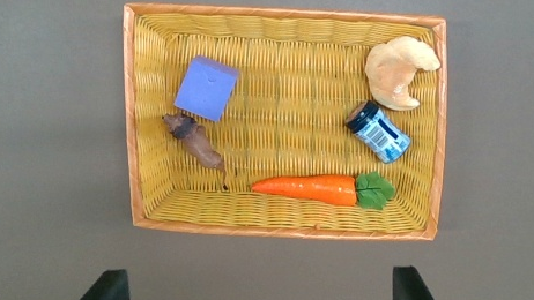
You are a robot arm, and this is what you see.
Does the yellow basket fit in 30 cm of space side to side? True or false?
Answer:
false
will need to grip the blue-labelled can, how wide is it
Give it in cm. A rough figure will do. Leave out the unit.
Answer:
4
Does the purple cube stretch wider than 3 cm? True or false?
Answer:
true
